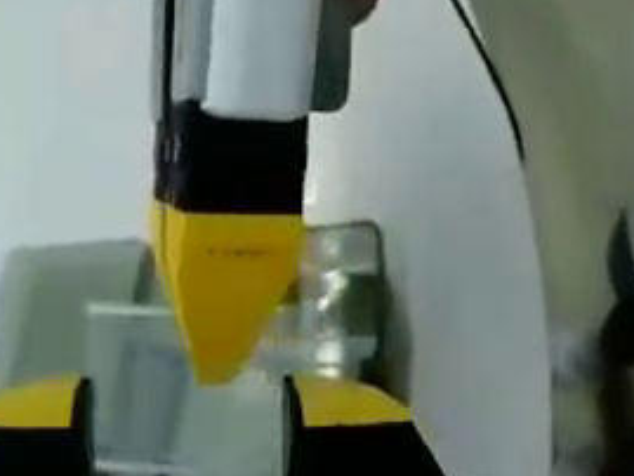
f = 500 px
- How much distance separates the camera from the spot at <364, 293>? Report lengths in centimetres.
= 21.3
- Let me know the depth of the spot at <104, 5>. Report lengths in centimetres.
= 44.9
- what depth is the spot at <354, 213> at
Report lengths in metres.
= 0.282
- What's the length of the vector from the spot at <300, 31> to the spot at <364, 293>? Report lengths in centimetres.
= 14.9
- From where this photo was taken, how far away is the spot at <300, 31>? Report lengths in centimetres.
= 7.8
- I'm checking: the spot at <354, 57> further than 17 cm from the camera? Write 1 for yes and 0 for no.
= 1
